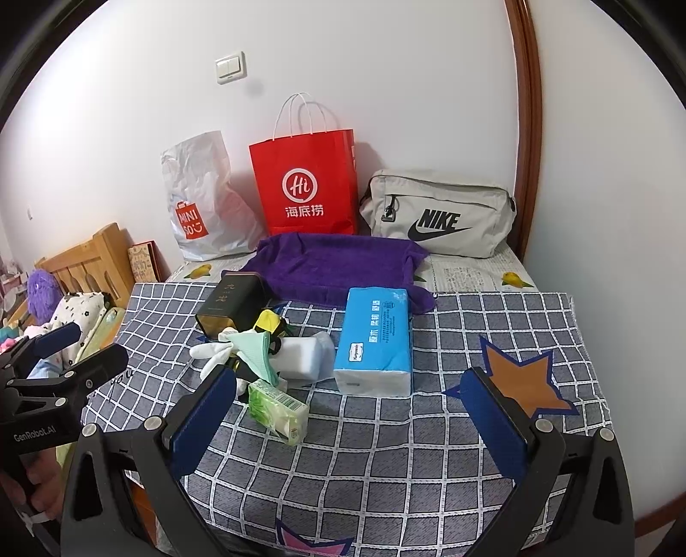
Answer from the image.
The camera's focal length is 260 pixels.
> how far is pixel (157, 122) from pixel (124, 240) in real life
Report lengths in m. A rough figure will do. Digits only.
0.51
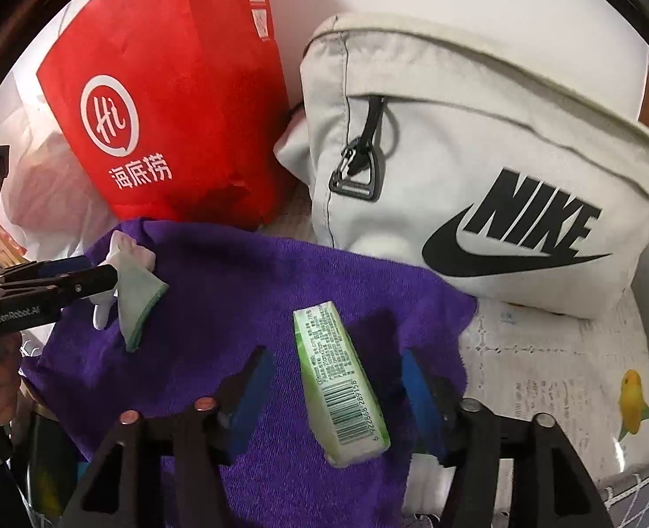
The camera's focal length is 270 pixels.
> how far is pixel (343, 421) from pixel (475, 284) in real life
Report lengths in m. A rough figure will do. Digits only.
0.12
